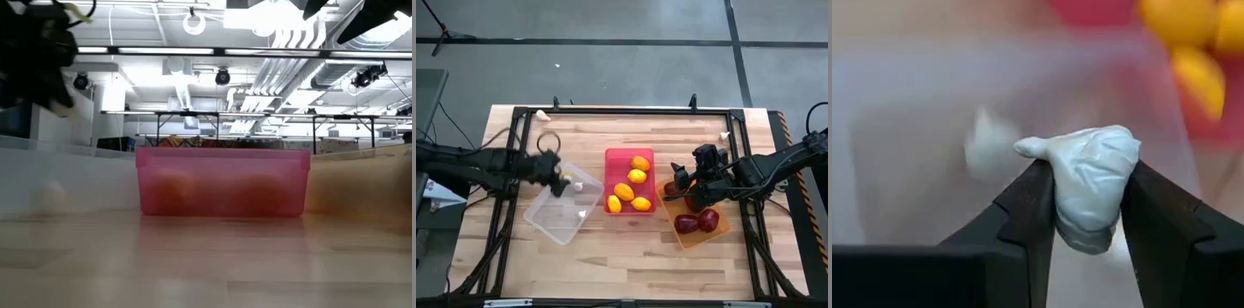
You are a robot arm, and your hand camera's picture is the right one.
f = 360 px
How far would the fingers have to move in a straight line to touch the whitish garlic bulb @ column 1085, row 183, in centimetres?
Roughly 2 cm.
